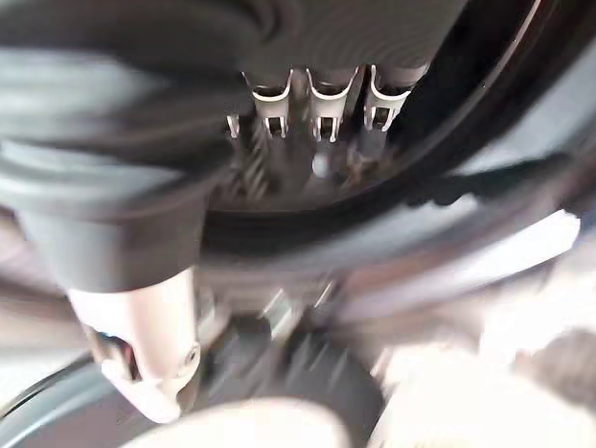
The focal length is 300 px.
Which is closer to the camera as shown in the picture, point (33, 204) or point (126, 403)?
point (33, 204)

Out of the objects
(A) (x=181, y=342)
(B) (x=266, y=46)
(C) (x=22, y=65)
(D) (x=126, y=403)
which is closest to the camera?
(C) (x=22, y=65)

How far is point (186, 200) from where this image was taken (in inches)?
2.58

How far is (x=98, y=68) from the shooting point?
45 mm

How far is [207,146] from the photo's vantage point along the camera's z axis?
6.5 centimetres

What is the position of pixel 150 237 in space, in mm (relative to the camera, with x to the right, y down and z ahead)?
(-32, 3, 66)

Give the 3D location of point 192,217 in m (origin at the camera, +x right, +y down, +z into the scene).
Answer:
(-0.025, -0.002, 0.072)

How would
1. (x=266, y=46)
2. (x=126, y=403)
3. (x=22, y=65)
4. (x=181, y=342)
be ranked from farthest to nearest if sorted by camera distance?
1. (x=126, y=403)
2. (x=181, y=342)
3. (x=266, y=46)
4. (x=22, y=65)

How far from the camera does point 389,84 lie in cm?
11.1

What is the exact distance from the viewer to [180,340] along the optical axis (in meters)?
0.09

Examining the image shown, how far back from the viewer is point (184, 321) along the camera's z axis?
3.46 inches

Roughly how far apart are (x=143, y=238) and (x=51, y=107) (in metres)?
0.03

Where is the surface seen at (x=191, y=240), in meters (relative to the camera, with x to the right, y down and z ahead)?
(-0.027, 0.004, 0.076)

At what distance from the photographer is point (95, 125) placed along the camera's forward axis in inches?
1.90

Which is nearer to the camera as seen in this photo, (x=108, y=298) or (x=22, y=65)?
(x=22, y=65)

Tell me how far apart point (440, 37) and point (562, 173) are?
0.17 metres

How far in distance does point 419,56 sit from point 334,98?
53 millimetres

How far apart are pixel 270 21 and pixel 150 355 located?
8.7 centimetres

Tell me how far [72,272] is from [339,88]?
107mm

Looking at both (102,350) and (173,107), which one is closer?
(173,107)

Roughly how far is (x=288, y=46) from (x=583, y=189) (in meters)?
0.21

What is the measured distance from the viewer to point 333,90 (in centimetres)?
12.2

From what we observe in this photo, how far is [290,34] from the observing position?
0.205 feet
